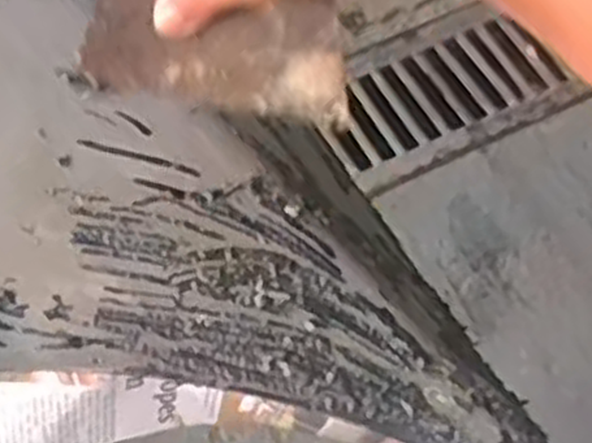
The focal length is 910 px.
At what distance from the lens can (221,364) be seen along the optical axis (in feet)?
1.38

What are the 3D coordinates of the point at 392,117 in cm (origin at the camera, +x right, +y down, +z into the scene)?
(17.5, -19.5, 177.3)

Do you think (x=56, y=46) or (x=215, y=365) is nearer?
(x=215, y=365)

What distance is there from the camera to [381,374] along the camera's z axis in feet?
1.41

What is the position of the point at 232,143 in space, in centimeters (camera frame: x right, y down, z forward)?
(-3.3, -4.0, 46.5)

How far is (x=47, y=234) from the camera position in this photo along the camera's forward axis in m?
0.44

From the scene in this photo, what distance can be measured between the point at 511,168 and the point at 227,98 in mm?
1360

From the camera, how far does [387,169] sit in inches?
66.08

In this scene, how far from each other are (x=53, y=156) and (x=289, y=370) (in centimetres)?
15.9

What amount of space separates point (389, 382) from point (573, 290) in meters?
1.34

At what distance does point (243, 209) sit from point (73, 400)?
127mm

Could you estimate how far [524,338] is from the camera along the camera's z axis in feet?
5.24

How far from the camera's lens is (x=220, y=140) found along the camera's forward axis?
1.524 ft

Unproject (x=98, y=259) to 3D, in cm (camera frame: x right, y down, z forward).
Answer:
(-9.7, 1.8, 43.5)

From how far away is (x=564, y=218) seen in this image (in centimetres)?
171.7

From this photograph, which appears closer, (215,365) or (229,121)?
(215,365)

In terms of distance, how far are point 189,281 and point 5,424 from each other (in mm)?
118

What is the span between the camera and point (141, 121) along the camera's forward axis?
462 mm

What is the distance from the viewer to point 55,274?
16.93 inches

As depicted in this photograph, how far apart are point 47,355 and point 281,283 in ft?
0.38
